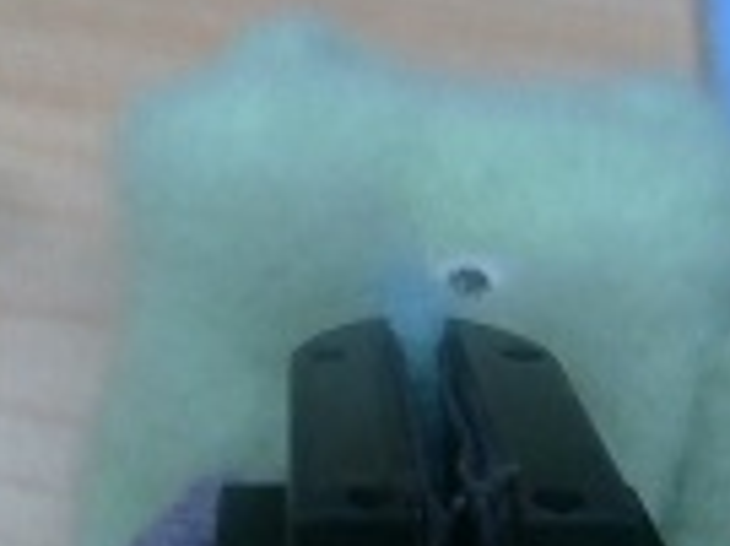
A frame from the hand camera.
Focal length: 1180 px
closer: the spot at pixel (251, 256) or the spot at pixel (170, 72): spot at pixel (251, 256)
distance camera to the spot at pixel (273, 148) (centimetres): 10.2
the spot at pixel (267, 181) distance from lens (centimetres): 10.0
estimated 3D distance, the spot at pixel (559, 359) to the spot at pixel (267, 181) (centimetres): 2.8
